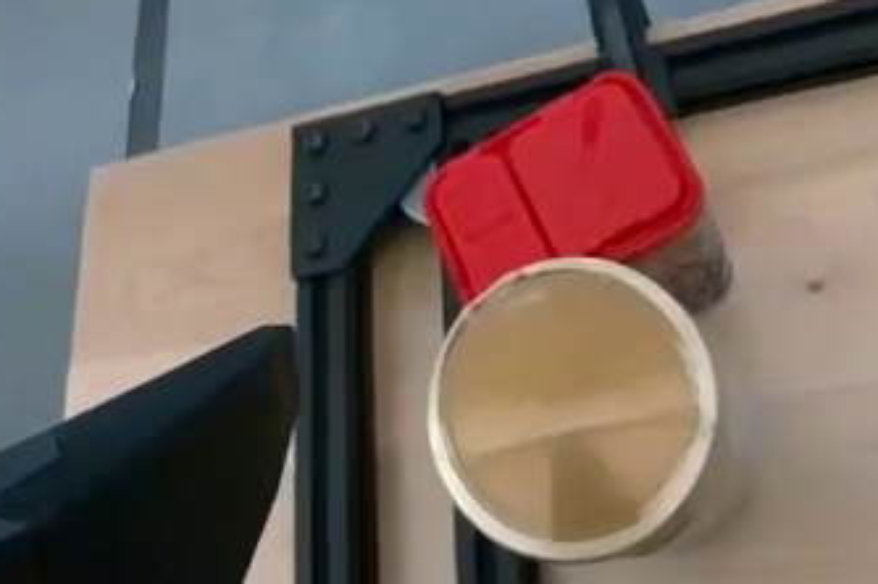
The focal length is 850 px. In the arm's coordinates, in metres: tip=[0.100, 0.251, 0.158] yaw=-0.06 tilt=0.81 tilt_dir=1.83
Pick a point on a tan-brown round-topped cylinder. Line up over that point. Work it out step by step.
Tan-brown round-topped cylinder: at (571, 390)
Going straight down, the gripper lands at: (667, 440)
Gap right in the picture ≈ -0.018 m
Gap up in the picture ≈ 0.010 m
Picture right, in the arm's axes = (cos(yaw), sin(yaw)) = (cos(-0.06), sin(-0.06)) = (0.998, -0.060)
Picture up, in the arm's axes = (-sin(yaw), cos(yaw)) = (0.060, 0.998)
Move = gap right × picture right + gap up × picture up = -0.018 × (0.998, -0.060) + 0.010 × (0.060, 0.998) = (-0.017, 0.011) m
New position = tip + move = (0.100, 0.251) + (-0.017, 0.011) = (0.083, 0.262) m
Distance to move = √((-0.017)² + 0.011²) = 0.02025 m
Already lined up (within 0.02 m)? 0.02025 ≥ 0.02, so no
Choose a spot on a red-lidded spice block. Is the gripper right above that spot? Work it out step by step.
Red-lidded spice block: at (577, 185)
Going straight down, the gripper lands at: (667, 440)
Gap right in the picture ≈ -0.021 m
Gap up in the picture ≈ 0.066 m
Picture right, in the arm's axes = (cos(yaw), sin(yaw)) = (cos(-0.06), sin(-0.06)) = (0.998, -0.060)
Picture up, in the arm's axes = (-sin(yaw), cos(yaw)) = (0.060, 0.998)
Move = gap right × picture right + gap up × picture up = -0.021 × (0.998, -0.060) + 0.066 × (0.060, 0.998) = (-0.017, 0.067) m
New position = tip + move = (0.100, 0.251) + (-0.017, 0.067) = (0.083, 0.318) m
Distance to move = √((-0.017)² + 0.067²) = 0.069 m
Lined up (within 0.02 m)? 0.069 ≥ 0.02, so no
